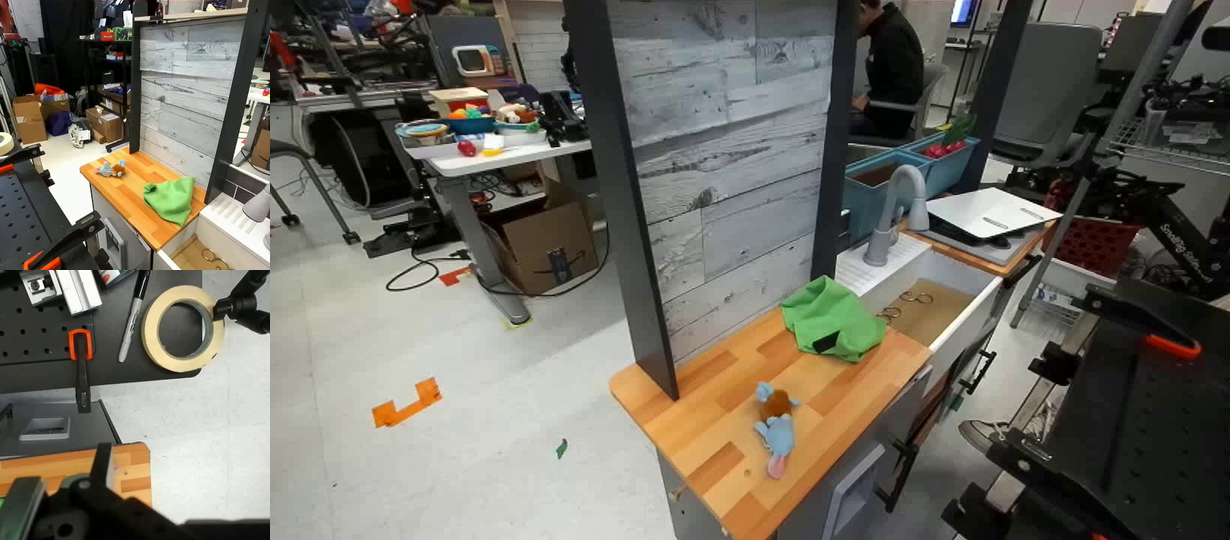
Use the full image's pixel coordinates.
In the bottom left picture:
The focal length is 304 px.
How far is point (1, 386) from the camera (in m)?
0.55
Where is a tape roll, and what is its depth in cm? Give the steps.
Pixel: (153, 332)
Edge pixels: (141, 328), (224, 328)
Size in pixels = 224 - 141 = 83 px
True size ≈ 16.2 cm
Depth = focal length · true size / size in pixels = 304 · 16.2 / 83 = 59.3 cm
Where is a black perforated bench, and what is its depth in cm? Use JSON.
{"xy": [6, 373], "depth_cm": 54.1}
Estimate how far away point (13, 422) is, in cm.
83.1
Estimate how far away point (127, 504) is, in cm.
9.5
